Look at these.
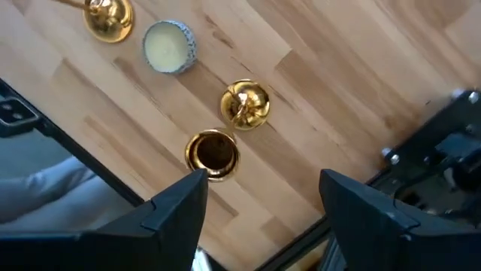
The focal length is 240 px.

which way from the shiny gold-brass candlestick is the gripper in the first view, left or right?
right
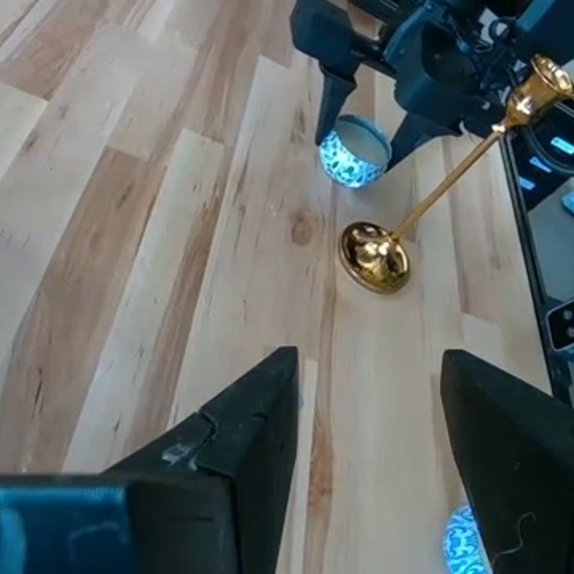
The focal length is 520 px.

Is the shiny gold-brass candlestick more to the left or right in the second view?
right
